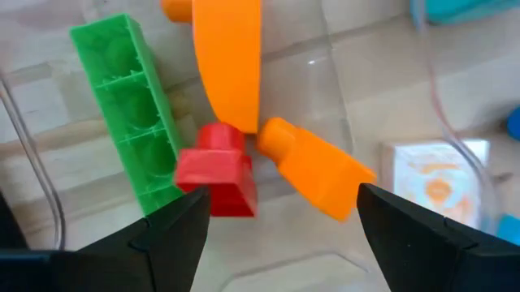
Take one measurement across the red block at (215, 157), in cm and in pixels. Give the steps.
Actual size: about 5.3 cm
Edge pixels: (215, 123), (215, 216)
Size in the image = 216 - 123 = 93 px
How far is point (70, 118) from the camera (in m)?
0.185
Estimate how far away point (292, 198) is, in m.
0.202
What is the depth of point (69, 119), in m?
0.185
